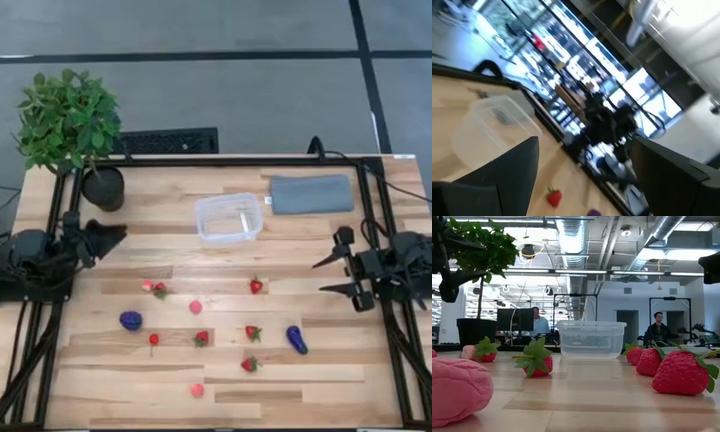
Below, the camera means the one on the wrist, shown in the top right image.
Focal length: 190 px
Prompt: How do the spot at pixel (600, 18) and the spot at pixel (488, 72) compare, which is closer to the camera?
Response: spot at pixel (488, 72)

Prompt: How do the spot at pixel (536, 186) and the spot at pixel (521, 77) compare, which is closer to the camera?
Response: spot at pixel (536, 186)

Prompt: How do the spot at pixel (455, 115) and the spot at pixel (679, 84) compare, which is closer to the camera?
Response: spot at pixel (455, 115)

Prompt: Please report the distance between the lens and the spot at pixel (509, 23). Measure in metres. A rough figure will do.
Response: 4.3

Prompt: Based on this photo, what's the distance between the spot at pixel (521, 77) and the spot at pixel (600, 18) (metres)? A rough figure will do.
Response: 2.1

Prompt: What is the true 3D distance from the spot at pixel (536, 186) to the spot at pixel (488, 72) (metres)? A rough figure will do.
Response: 0.5

